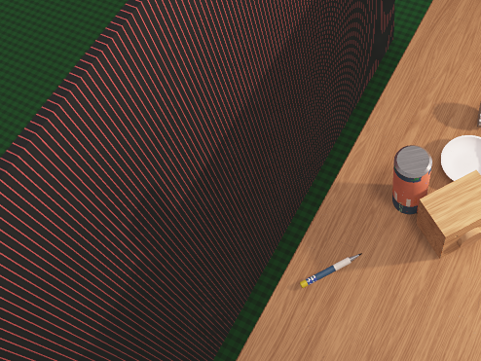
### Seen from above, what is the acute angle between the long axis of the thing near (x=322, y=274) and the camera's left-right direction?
around 24°

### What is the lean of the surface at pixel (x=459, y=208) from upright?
around 90°

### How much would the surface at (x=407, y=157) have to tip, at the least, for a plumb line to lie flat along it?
around 90°

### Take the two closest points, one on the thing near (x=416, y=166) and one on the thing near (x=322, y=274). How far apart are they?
around 0.09 m

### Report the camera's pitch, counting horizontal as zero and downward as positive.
around 60°

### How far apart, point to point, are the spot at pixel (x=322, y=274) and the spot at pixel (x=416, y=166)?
around 0.22 m

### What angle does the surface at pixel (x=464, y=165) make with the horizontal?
around 0°

